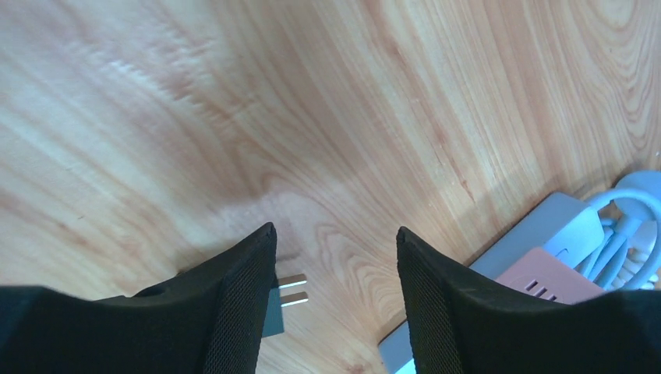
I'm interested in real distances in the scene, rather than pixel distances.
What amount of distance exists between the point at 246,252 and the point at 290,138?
6.8cm

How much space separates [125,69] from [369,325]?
0.662ft

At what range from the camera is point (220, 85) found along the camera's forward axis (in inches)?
5.52

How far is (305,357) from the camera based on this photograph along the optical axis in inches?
8.83

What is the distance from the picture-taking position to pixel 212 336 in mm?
76

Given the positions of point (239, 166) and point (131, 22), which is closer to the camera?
point (131, 22)

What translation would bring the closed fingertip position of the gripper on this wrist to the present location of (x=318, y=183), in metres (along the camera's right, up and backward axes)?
(-0.009, 0.022, -0.024)

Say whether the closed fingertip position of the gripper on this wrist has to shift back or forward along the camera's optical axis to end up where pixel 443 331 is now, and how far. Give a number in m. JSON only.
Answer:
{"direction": "back", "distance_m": 0.067}

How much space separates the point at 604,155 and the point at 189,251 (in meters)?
0.275

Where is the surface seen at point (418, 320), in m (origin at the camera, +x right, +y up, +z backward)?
(0.026, -0.041, -0.107)

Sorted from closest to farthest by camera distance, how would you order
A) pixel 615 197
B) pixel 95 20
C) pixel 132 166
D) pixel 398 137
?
pixel 95 20 < pixel 132 166 < pixel 398 137 < pixel 615 197

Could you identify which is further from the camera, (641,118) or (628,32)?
(641,118)

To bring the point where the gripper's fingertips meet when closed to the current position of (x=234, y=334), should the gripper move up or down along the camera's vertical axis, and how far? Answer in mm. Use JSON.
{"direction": "down", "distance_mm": 21}

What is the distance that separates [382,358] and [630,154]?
0.236 meters

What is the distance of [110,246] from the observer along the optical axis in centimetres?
15.3

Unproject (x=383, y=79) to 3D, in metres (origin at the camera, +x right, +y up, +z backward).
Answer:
(0.023, 0.053, -0.161)

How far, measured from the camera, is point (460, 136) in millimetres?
189

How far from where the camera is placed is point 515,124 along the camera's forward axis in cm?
19.7

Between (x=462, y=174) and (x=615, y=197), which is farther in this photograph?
(x=615, y=197)

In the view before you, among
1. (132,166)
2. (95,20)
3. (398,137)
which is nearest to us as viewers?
(95,20)

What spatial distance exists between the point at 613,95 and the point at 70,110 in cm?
29.3

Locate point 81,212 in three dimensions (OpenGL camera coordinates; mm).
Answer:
(-110, -9, -143)

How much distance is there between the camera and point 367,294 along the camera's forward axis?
21.8 cm

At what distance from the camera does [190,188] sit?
154mm

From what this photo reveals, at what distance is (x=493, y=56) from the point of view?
17.4cm

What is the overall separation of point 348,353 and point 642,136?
26.1 cm

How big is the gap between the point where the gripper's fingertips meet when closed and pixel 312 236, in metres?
0.039
